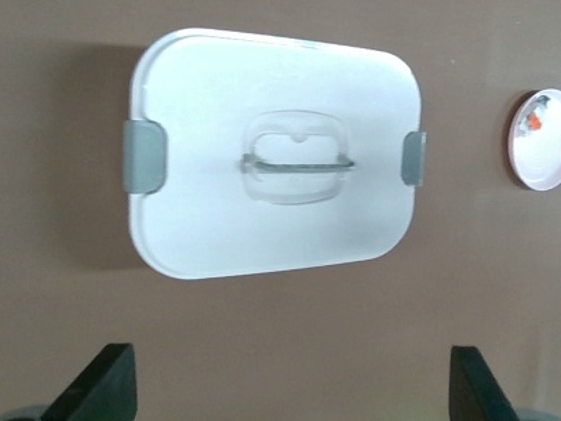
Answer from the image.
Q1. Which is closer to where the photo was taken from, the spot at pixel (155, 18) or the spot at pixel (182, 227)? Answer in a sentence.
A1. I'd say the spot at pixel (182, 227).

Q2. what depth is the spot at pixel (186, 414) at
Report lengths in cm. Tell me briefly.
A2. 72.6 cm, roughly.

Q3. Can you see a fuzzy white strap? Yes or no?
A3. no

